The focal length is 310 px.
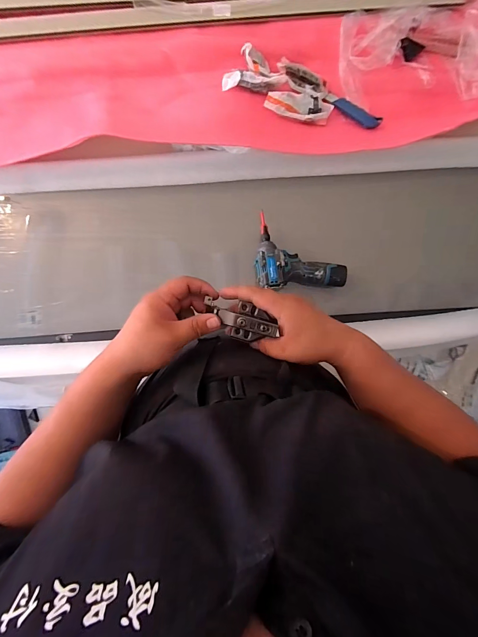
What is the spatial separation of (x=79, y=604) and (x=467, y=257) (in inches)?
39.17

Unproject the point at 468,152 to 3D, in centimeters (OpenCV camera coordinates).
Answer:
(56.9, -41.2, 76.3)

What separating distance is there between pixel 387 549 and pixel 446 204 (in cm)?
89.8

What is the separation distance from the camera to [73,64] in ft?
2.48

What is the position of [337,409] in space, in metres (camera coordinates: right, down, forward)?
(0.093, 0.086, 0.290)

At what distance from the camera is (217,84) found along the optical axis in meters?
0.72

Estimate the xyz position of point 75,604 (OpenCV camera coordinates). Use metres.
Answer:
(-0.092, 0.161, 0.173)

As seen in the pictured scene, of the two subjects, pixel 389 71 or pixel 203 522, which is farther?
pixel 389 71

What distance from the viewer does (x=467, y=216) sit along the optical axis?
0.81 metres

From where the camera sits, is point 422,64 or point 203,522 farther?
point 422,64

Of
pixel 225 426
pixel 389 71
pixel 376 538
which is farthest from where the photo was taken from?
pixel 389 71

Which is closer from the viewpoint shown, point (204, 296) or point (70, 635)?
point (70, 635)

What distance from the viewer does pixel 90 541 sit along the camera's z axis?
20.2cm

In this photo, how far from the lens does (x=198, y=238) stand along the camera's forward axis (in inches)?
30.31

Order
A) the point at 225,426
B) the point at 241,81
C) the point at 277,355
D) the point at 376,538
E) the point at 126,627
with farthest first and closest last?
1. the point at 241,81
2. the point at 277,355
3. the point at 225,426
4. the point at 376,538
5. the point at 126,627

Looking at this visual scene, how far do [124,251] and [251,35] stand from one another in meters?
0.63

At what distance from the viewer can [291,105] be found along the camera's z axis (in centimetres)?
69.1

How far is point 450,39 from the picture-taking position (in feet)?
2.62

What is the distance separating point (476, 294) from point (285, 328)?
0.71 m

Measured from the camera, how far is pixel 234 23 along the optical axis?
30.78 inches

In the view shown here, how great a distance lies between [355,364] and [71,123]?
85.6cm

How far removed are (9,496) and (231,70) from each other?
2.843ft

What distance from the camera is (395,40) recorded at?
78.0 cm
